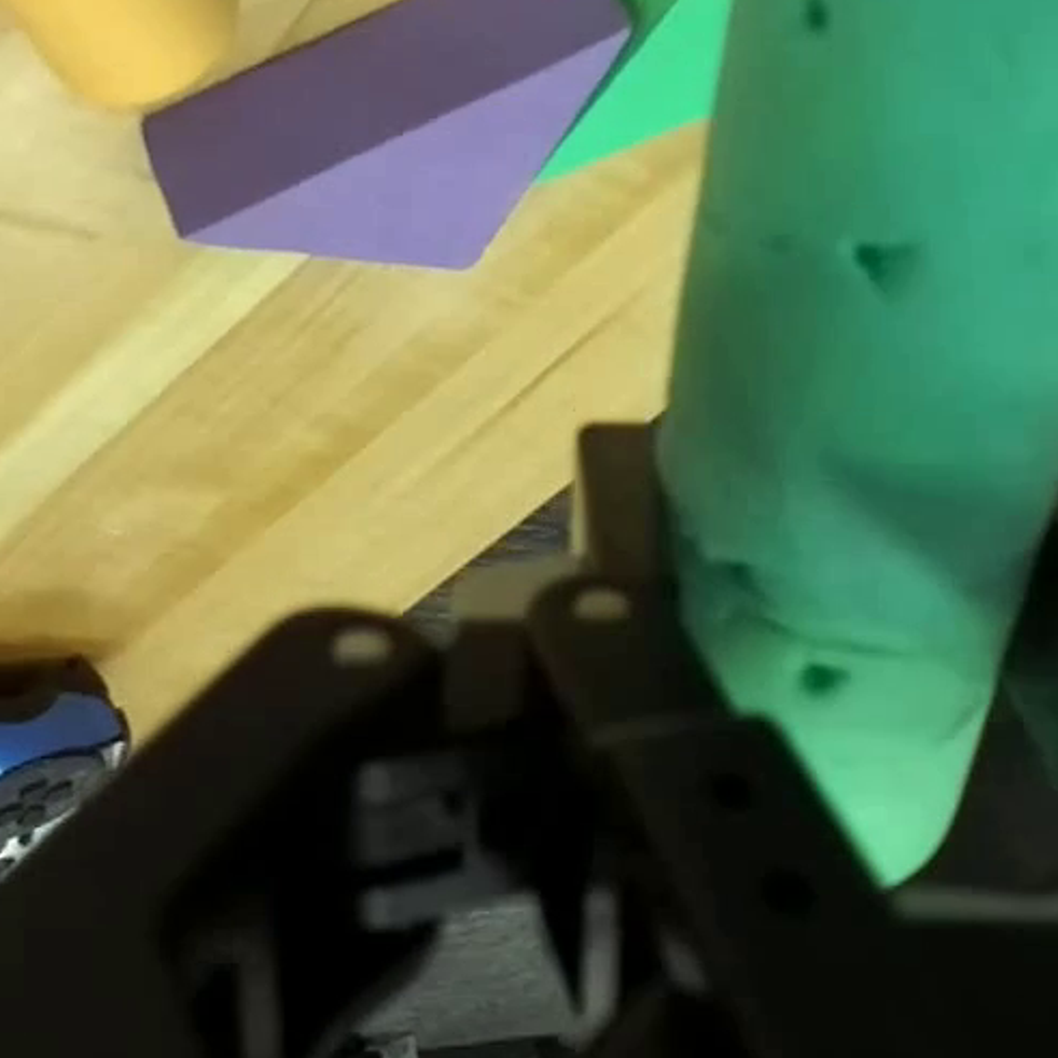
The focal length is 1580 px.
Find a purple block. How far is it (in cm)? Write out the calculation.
Location: (363, 151)
Edge pixels: (197, 241), (619, 50)
Size in pixels = √((619 - 197)² + (241 - 50)²) = 463 px
Real size ≈ 9.6 cm
Distance from the camera = focal length × real size / size in pixels = 1580 × 9.6 / 463 = 32.8 cm
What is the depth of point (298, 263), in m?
0.394
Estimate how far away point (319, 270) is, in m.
0.398
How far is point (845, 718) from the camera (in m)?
0.143
